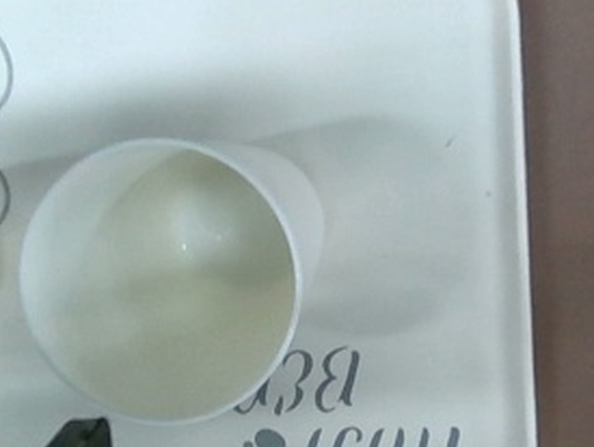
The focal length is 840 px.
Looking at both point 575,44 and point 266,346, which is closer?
point 266,346

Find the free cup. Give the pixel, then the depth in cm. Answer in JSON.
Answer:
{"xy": [160, 277], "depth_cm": 30.0}

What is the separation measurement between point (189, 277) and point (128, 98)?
0.223 ft

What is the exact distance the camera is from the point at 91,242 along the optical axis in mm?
260

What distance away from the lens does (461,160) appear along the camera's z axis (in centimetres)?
28.5

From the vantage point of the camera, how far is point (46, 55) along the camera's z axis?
0.313m

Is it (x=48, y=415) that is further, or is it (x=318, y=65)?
(x=48, y=415)

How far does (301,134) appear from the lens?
29.6cm

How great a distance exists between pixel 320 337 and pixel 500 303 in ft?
0.215

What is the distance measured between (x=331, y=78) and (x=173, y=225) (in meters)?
0.078

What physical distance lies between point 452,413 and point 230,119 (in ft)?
0.429

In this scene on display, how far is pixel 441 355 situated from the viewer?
29.9 cm

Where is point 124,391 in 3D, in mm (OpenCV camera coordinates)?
(-45, 44, 239)

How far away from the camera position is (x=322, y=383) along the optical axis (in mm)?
311

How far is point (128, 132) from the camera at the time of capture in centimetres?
31.1

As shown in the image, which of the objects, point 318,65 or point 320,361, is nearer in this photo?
point 318,65

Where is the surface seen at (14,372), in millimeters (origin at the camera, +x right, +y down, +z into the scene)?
(-105, 55, 339)

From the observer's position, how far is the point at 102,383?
0.788ft
